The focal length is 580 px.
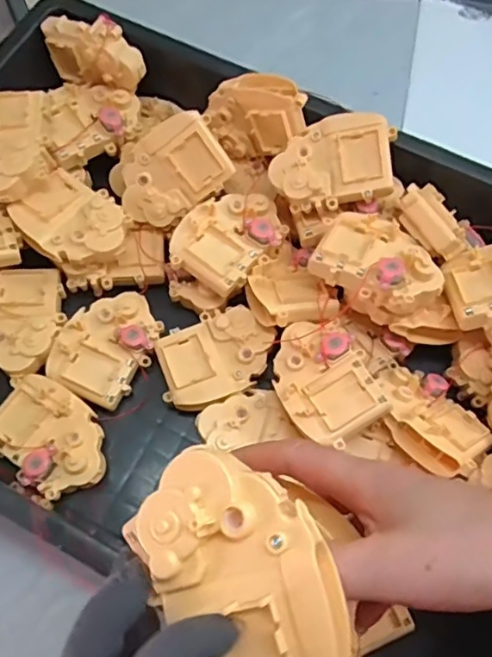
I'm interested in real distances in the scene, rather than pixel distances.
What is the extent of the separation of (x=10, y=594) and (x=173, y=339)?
23.0 centimetres

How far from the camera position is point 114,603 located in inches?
8.55

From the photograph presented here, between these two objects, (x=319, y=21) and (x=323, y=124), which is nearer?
(x=323, y=124)

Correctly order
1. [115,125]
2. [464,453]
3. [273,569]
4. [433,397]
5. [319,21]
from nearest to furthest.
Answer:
[273,569], [464,453], [433,397], [115,125], [319,21]

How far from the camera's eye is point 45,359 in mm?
476

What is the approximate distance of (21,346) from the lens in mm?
471

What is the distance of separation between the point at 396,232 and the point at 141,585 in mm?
338

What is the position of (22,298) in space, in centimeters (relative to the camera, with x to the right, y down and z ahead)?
(-18.8, -2.5, 49.5)

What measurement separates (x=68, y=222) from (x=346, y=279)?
0.233 m

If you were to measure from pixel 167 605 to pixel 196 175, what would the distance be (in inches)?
14.23

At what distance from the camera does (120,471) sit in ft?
1.552

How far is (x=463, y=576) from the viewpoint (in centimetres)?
22.1

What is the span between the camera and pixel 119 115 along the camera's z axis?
1.741ft

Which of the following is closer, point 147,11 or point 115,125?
point 115,125

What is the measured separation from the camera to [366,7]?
0.682 metres

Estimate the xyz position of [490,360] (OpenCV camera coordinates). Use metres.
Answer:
(0.199, 0.026, 0.470)

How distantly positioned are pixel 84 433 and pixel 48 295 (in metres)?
0.126

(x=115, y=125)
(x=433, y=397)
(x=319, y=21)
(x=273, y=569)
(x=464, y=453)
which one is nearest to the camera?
(x=273, y=569)

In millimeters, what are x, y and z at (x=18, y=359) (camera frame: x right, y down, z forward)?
(-183, 25, 470)

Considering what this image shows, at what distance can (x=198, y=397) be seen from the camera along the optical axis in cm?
46.8

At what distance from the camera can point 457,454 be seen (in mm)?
415

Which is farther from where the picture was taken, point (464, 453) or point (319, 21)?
point (319, 21)

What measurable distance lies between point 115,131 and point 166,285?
14.8 centimetres
